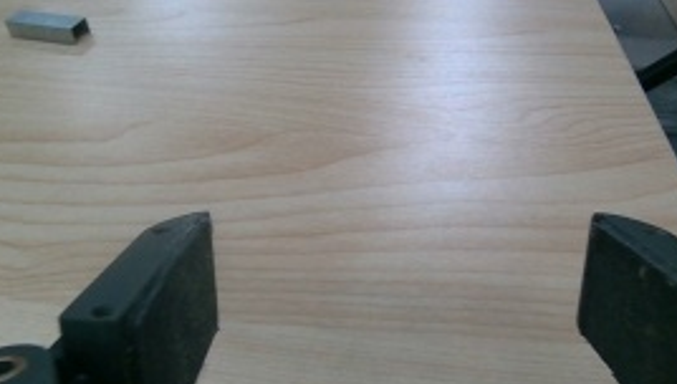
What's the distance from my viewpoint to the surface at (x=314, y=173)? ~0.19 metres.
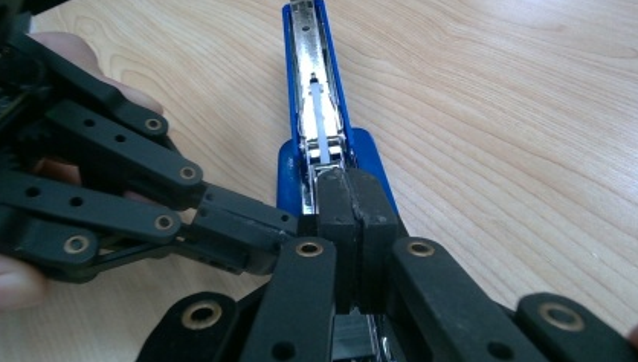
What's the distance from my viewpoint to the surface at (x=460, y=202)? ~0.15 metres.
